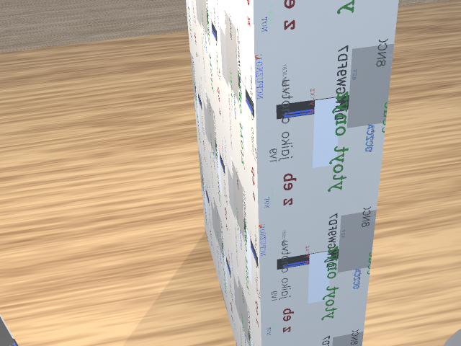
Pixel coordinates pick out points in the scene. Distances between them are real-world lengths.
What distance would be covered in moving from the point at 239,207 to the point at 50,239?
0.26 m

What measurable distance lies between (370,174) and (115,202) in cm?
33.8

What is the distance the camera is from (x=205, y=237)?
0.52 metres

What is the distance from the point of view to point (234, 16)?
0.842ft

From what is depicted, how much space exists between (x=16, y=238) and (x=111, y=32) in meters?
2.50

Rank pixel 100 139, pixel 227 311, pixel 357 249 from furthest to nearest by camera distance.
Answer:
pixel 100 139 > pixel 227 311 > pixel 357 249

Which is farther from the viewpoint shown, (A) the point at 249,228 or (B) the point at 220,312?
(B) the point at 220,312

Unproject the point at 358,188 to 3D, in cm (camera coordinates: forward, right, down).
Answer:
(27.3, 5.5, 0.7)

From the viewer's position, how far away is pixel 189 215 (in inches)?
21.53

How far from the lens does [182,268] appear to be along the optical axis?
49.2 cm

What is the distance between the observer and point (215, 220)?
44.1 cm

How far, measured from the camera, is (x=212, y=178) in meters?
0.42

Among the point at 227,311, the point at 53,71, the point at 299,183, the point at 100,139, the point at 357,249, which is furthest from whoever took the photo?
the point at 53,71

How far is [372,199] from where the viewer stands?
27.8cm

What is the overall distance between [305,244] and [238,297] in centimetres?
10.4

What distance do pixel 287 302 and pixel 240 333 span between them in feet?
0.32

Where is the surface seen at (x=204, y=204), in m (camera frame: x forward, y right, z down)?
(0.500, -0.021, 0.025)

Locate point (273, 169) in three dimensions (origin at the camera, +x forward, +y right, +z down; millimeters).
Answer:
(259, 17, -1)

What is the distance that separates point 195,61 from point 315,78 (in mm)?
186

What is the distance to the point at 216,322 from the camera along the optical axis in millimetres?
444

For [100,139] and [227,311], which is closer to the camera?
[227,311]

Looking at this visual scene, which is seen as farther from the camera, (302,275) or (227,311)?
(227,311)

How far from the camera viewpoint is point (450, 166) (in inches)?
23.27
